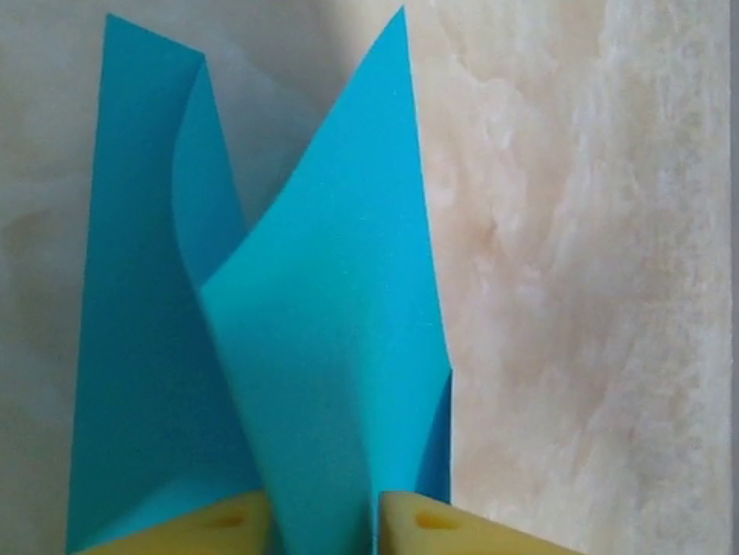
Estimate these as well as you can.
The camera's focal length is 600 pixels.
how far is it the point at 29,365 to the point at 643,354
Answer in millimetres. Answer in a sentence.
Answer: The distance is about 296 millimeters.
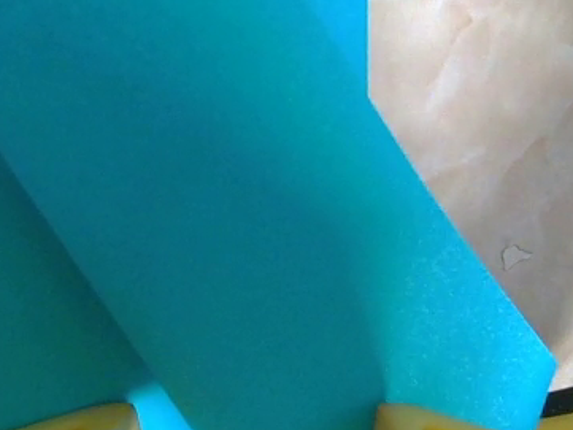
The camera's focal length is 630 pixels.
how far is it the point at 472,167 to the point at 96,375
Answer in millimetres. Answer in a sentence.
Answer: The distance is about 90 millimeters.
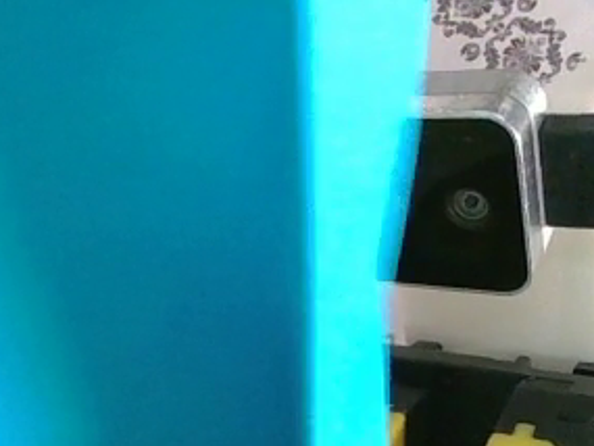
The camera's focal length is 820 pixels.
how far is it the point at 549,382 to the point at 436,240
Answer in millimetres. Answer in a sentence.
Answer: The distance is about 38 millimeters.
